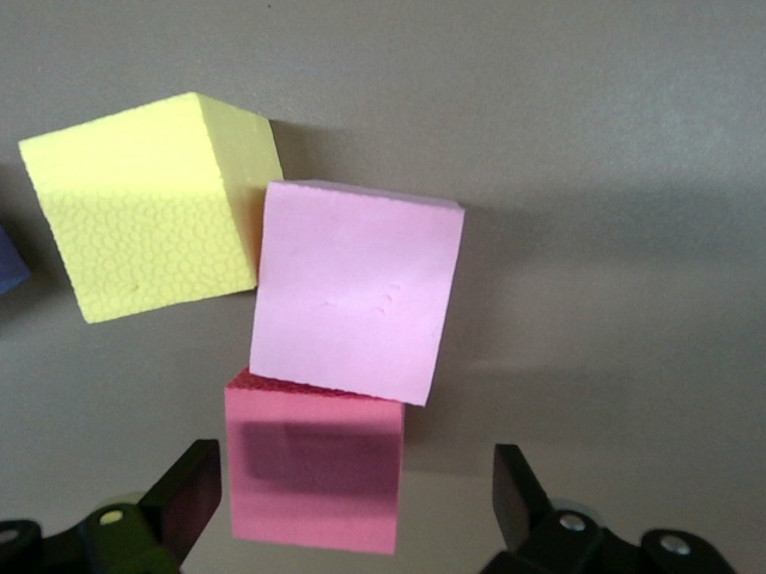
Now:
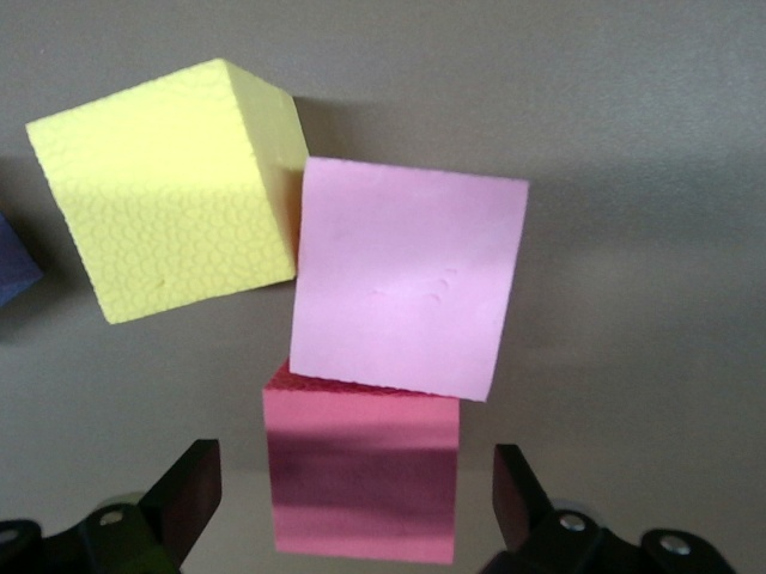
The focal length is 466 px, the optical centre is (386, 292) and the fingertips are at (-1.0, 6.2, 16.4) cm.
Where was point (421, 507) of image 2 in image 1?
[366, 502]
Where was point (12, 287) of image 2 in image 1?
[2, 284]
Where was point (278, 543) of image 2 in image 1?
[235, 530]
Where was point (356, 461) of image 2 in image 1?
[308, 456]
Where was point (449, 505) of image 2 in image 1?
[391, 501]
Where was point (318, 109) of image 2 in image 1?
[293, 132]
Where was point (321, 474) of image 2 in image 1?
[276, 467]
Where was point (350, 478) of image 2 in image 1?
[302, 473]
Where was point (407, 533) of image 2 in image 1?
[353, 526]
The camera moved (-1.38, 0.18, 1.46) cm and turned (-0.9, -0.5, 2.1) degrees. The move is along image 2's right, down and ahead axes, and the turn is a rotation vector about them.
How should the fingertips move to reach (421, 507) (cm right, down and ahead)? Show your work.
Same point in image 1: (366, 502)
Lens distortion: small
With the camera's turn undone = (366, 502) rotated by (0.9, 0.5, -2.1) degrees = (378, 494)
Disparity in x = 378 − 421 = -43 px
Pixels from centre = 378 − 386 = -8 px
Depth = (focal length × move right − pixels from centre × move ahead) ÷ disparity = (466 × (-1.38) − (-8) × 1.46) ÷ (-43) = (-643.08 − (-11.68)) ÷ (-43) = -631.4 ÷ (-43) = 14.7 cm
Right of the camera = (x − centre x) × depth ÷ focal length = (421 − 386) × 14.7 ÷ 466 = 1.1 cm
Down from the camera = (y − centre y) × depth ÷ focal length = (507 − 292) × 14.7 ÷ 466 = 6.8 cm
Offset = (right, down, depth) − fingertips = (1.1, 6.8, 14.7) − (-1.0, 6.2, 16.4) = (2.1, 0.6, -1.7) cm
Between the fingers? maybe
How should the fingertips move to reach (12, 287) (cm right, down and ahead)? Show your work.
Same point in image 1: (2, 284)
Lens distortion: small
With the camera's turn undone = (2, 284) rotated by (0.9, 0.5, -2.1) degrees = (9, 291)
Disparity in y = 291 − 287 = 4 px, too small to triangulate
Depth ≈ 19.3 cm
Right of the camera ≈ -15.7 cm
Down from the camera ≈ -0.2 cm
Offset = (right, down, depth) − fingertips = (-15.7, -0.2, 19.3) − (-1.0, 6.2, 16.4) = (-14.7, -6.4, 2.9) cm
Between the fingers? no
